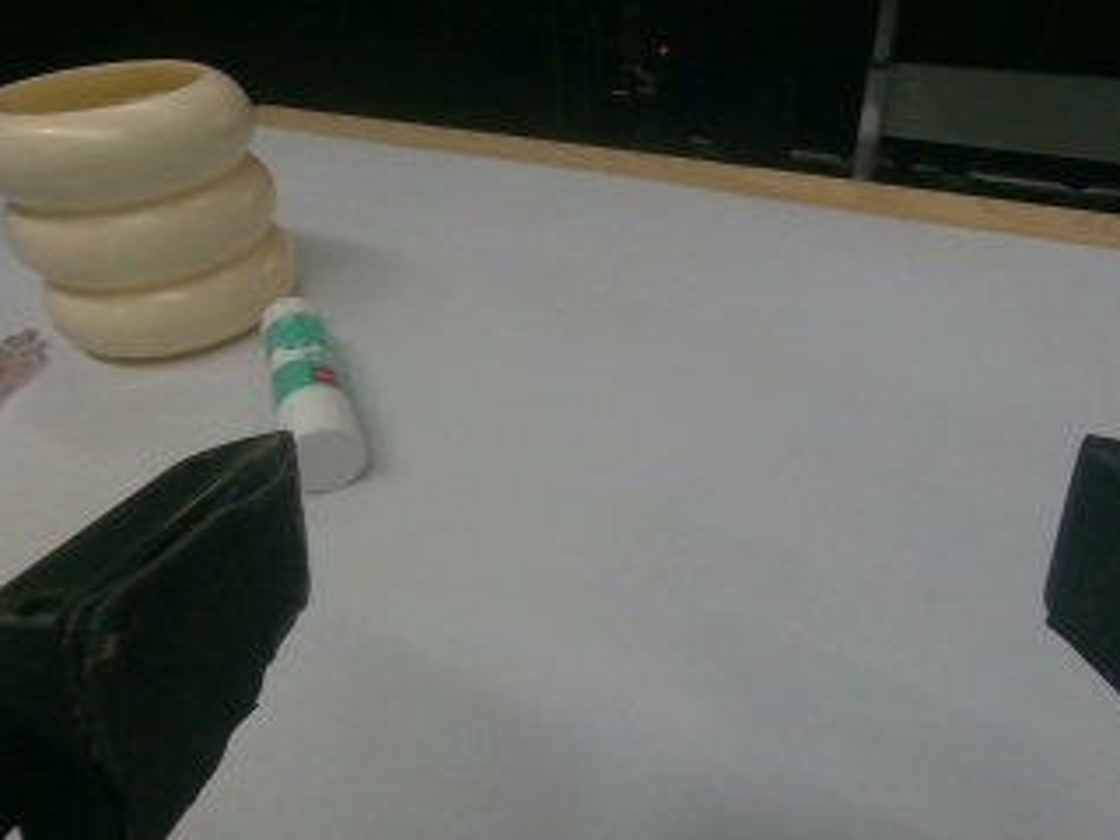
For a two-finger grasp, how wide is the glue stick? About 21 millimetres.
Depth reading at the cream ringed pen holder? About 262 millimetres.
